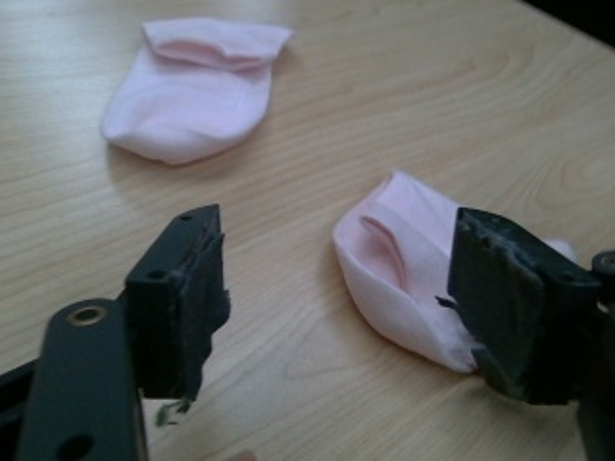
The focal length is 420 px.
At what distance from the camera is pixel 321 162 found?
0.21 metres

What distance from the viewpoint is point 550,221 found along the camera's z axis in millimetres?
221

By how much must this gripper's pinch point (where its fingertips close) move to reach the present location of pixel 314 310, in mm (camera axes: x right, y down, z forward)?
(-5, 23, 41)

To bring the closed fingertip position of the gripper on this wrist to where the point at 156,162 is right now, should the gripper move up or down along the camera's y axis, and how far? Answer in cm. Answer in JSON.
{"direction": "up", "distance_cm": 3.8}

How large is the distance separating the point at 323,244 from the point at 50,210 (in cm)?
10.9

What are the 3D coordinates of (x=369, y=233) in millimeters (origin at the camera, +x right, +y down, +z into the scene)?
(25, 1, 166)

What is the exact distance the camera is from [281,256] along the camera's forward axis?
0.17 m

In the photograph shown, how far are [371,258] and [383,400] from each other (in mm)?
51

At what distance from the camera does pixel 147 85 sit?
216 mm

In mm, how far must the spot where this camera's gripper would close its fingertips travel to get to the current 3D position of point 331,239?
67

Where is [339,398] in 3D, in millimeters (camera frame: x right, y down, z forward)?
(10, 54, 134)

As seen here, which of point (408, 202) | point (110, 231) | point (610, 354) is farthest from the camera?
point (408, 202)

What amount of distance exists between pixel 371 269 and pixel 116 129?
0.12 metres

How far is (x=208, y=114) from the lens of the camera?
0.691ft

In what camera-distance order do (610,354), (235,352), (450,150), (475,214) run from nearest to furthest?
(610,354)
(475,214)
(235,352)
(450,150)

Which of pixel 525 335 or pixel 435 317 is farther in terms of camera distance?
pixel 435 317

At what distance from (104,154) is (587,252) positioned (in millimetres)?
237

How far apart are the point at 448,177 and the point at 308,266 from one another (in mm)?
107

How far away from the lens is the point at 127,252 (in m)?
0.15

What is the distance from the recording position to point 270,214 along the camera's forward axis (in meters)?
0.18

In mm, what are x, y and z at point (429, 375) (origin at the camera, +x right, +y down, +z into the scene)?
(43, 51, 147)

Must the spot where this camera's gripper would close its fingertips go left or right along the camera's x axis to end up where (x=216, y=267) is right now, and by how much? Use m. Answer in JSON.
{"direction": "left", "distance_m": 0.028}

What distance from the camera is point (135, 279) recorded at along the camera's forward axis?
0.226 feet

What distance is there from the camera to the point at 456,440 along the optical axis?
133 mm

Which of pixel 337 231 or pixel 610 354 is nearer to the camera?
pixel 610 354

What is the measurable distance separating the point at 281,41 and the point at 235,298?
0.17 m

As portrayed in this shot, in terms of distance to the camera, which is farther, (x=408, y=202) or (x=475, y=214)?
(x=408, y=202)
